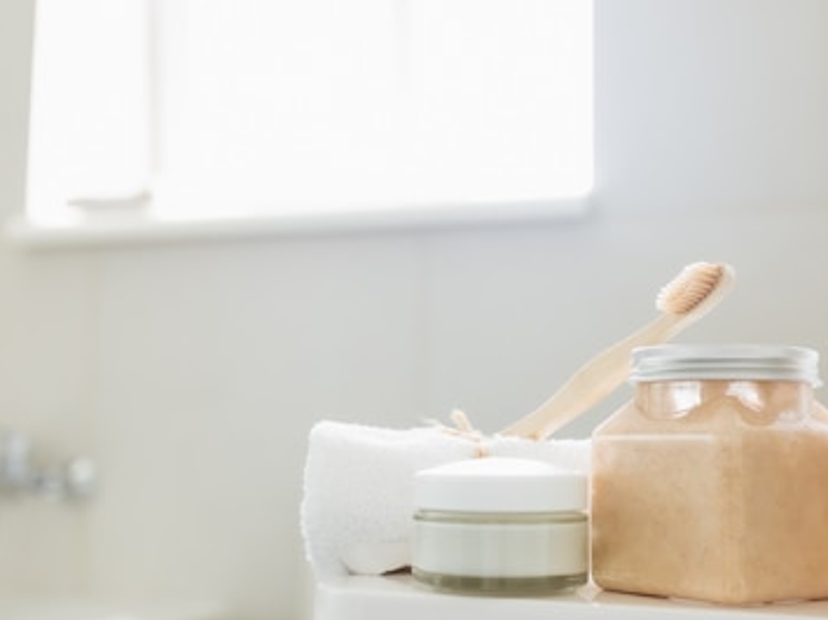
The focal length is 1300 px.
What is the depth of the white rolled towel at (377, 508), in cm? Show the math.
Endpoints: (306, 454), (588, 468)
Actual size: about 12.2 cm
Size in pixels = sqrt((588 - 306)^2 + (468 - 454)^2) = 282 px
Depth = focal length * actual size / size in pixels = 1300 * 12.2 / 282 = 56.2 cm
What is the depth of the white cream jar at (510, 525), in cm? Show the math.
Endpoints: (413, 525), (589, 525)
Actual size: about 6.8 cm
Size in pixels = 589 - 413 = 176 px
Depth = focal length * actual size / size in pixels = 1300 * 6.8 / 176 = 50.2 cm
